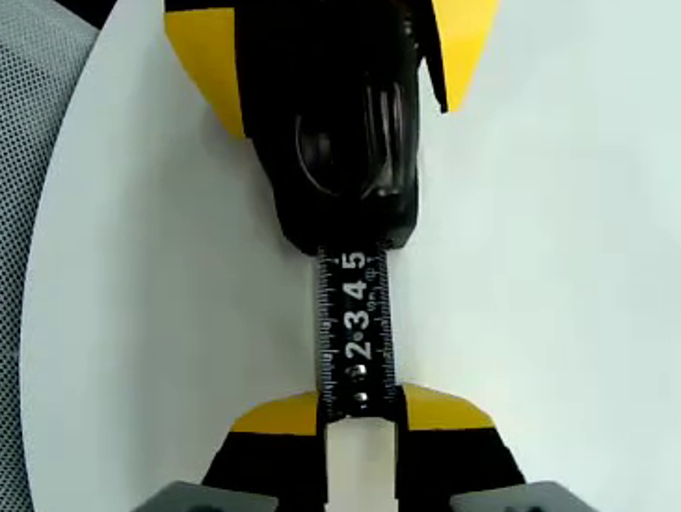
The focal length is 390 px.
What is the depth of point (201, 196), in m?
0.157
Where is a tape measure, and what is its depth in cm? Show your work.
Pixel: (354, 334)
Edges: (319, 337), (391, 331)
Span in the image = √((391 - 319)² + (337 - 331)²) = 72 px
Physical span ≈ 2.3 cm
Depth = focal length × physical span / span in the image = 390 × 2.3 / 72 = 12.5 cm
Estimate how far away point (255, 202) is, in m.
0.154
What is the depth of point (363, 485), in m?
0.112
